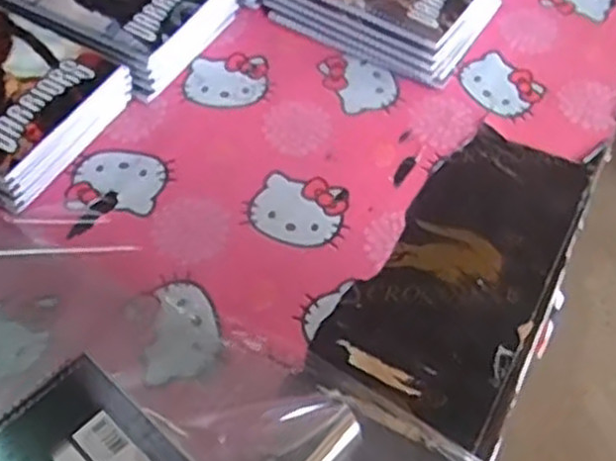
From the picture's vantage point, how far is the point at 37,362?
59.4 centimetres

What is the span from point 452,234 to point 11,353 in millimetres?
373

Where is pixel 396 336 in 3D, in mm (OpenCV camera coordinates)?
(70, 84, 617)

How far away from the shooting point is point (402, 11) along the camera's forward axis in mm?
767

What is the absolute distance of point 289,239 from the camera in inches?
26.24

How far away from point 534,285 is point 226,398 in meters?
0.273

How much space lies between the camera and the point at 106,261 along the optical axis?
630 mm

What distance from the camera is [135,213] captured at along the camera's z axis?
673 mm

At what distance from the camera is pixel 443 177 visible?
2.338 feet

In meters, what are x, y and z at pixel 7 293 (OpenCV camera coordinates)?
(-0.237, 0.049, 0.618)

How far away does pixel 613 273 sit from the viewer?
1772 millimetres

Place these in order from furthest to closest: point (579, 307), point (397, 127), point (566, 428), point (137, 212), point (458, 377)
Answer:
point (579, 307) → point (566, 428) → point (397, 127) → point (137, 212) → point (458, 377)

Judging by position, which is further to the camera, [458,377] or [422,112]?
[422,112]

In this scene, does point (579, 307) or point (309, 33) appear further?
point (579, 307)

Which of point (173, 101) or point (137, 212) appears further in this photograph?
point (173, 101)

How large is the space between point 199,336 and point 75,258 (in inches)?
4.81

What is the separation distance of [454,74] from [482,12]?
0.078 m

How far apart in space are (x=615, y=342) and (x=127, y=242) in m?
1.344

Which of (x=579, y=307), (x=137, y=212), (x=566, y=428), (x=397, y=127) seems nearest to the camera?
(x=137, y=212)

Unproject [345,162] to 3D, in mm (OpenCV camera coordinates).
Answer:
(35, -63, 720)

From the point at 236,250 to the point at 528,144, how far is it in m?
0.307

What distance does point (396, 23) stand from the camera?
0.753 meters

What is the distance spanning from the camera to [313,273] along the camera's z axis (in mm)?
647
